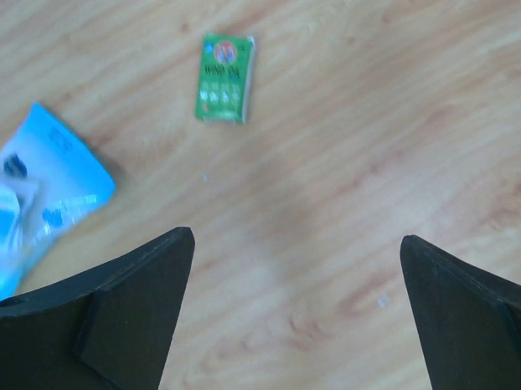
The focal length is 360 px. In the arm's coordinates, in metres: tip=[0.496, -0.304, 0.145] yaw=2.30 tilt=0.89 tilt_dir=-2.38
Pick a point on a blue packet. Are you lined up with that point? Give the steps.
Blue packet: pixel (7, 209)
Where the gripper would land if it went straight down: (302, 220)
Error right in the picture: about -0.204 m
Error up in the picture: about 0.005 m
Picture right, in the arm's axes = (cos(yaw), sin(yaw)) = (cos(2.30), sin(2.30)) = (-0.666, 0.746)
Picture up, in the arm's axes = (-sin(yaw), cos(yaw)) = (-0.746, -0.666)
Move = error right * picture right + error up * picture up = -0.204 * (-0.666, 0.746) + 0.005 * (-0.746, -0.666) = (0.132, -0.156) m
New position = tip + move = (0.496, -0.304) + (0.132, -0.156) = (0.628, -0.460) m
Distance to move = sqrt(0.132^2 + (-0.156)^2) = 0.204 m
Lined up (within 0.02 m)? 0.204 >= 0.02, so no
